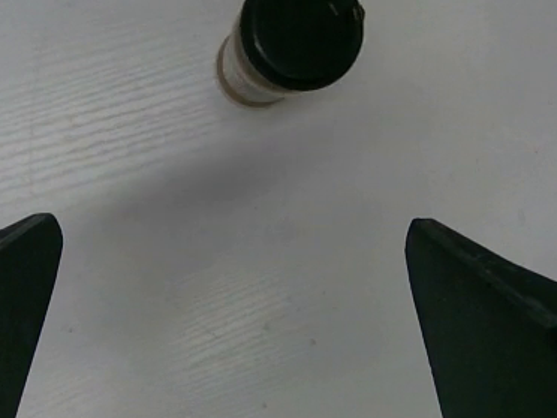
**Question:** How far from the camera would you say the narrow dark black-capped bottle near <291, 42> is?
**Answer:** 17.5 centimetres.

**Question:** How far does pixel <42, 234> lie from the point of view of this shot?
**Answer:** 13.9 centimetres.

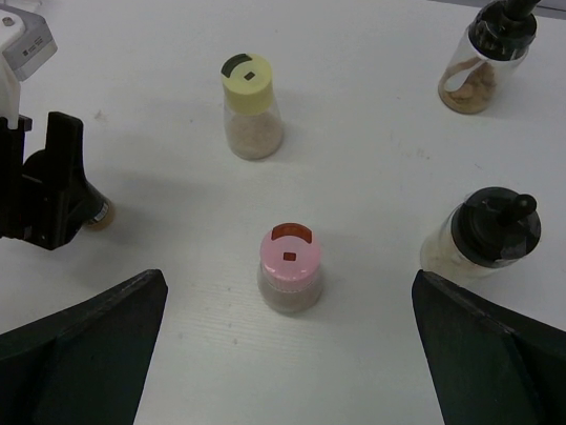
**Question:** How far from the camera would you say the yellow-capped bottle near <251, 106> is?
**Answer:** 38.0 centimetres.

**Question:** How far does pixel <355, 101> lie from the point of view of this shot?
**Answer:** 48.8 centimetres.

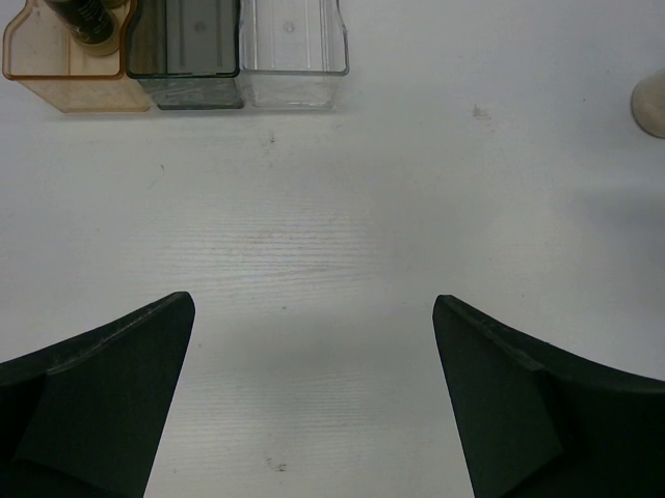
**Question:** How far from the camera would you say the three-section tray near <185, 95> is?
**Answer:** 32.0 centimetres.

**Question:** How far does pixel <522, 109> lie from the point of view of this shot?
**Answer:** 37.6 centimetres.

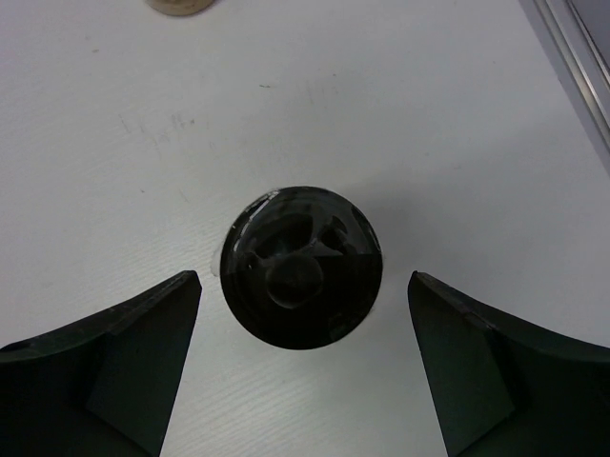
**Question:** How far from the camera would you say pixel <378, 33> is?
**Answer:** 25.2 centimetres.

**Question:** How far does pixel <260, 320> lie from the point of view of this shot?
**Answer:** 14.2 centimetres.

